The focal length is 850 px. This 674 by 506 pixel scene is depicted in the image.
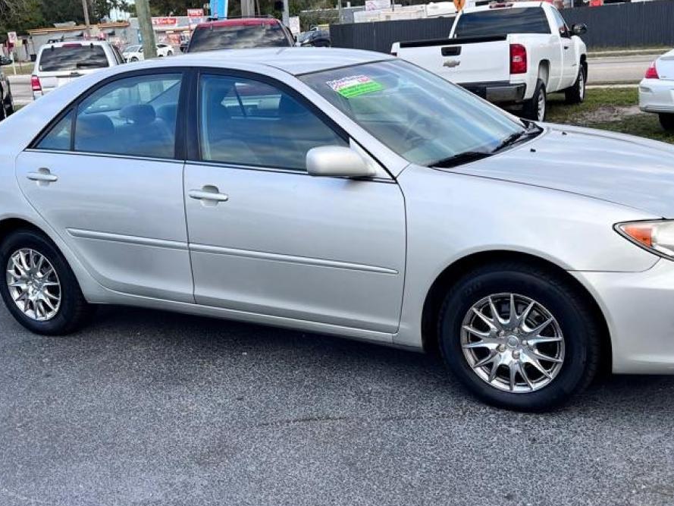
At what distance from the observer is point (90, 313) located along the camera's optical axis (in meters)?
5.17

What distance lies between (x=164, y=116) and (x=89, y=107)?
0.56 m

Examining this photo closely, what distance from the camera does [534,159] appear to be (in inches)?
162

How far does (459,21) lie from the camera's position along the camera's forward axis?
15.1m

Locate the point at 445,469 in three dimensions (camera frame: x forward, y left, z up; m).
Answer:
(3.39, -0.43, -0.87)

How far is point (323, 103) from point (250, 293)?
3.34ft

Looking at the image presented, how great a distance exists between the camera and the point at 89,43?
1713cm

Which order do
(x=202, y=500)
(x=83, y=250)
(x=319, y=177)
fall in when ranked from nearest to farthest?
(x=202, y=500) → (x=319, y=177) → (x=83, y=250)

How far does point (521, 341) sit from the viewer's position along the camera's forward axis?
3731 millimetres

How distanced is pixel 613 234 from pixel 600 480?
973mm

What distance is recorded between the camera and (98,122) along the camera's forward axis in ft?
15.7

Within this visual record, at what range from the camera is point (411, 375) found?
4.31m

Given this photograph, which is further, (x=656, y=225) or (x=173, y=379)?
(x=173, y=379)

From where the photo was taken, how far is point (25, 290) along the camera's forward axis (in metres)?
5.20

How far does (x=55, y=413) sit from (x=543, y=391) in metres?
2.33

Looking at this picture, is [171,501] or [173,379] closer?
[171,501]

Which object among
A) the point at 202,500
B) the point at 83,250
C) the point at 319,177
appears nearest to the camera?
the point at 202,500

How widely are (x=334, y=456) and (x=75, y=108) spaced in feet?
8.53

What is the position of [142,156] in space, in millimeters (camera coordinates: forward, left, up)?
(4558, 1043, 515)

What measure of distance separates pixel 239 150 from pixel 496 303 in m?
1.52

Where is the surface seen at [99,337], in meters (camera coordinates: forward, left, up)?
(5.14, 1.44, -0.52)

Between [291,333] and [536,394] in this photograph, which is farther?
[291,333]

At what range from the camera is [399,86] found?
4.71 meters
